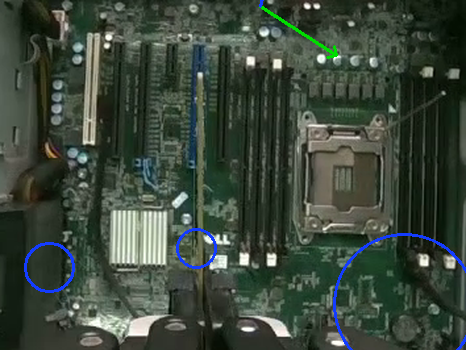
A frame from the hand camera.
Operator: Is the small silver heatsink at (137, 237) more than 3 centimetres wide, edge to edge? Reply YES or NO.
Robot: YES
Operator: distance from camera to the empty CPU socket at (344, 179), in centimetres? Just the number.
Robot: 40.3
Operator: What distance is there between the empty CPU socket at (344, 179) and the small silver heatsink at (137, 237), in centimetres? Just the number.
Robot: 16.6
